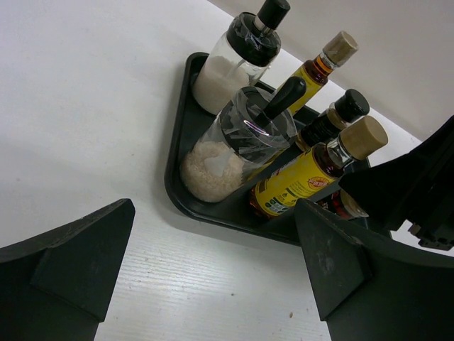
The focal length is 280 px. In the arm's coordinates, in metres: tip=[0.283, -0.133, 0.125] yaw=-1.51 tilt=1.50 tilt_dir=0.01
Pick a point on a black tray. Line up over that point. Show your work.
Black tray: at (230, 213)
Spot straight below the gripper: (144, 260)
Error right in the image ~ 0.083 m
Error up in the image ~ 0.063 m
Image right, in the arm's axes = (cos(yaw), sin(yaw)) = (cos(-1.51), sin(-1.51)) = (0.061, -0.998)
Image up, in the arm's axes = (-sin(yaw), cos(yaw)) = (0.998, 0.061)
Move = error right * image right + error up * image up = 0.083 * (0.061, -0.998) + 0.063 * (0.998, 0.061) = (0.068, -0.079) m
Goal = tip + move = (0.283, -0.133) + (0.068, -0.079) = (0.351, -0.212) m
Distance to move = sqrt(0.068**2 + (-0.079)**2) = 0.104 m
Already lined up (within 0.02 m)? 0.104 >= 0.02, so no
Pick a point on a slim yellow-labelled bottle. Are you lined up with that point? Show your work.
Slim yellow-labelled bottle: at (316, 168)
Spot straight below the gripper: (144, 260)
Error right in the image ~ 0.110 m
Error up in the image ~ 0.072 m
Image right, in the arm's axes = (cos(yaw), sin(yaw)) = (cos(-1.51), sin(-1.51)) = (0.061, -0.998)
Image up, in the arm's axes = (-sin(yaw), cos(yaw)) = (0.998, 0.061)
Move = error right * image right + error up * image up = 0.110 * (0.061, -0.998) + 0.072 * (0.998, 0.061) = (0.079, -0.105) m
Goal = tip + move = (0.283, -0.133) + (0.079, -0.105) = (0.362, -0.238) m
Distance to move = sqrt(0.079**2 + (-0.105)**2) = 0.131 m
Lined up (within 0.02 m)? 0.131 >= 0.02, so no
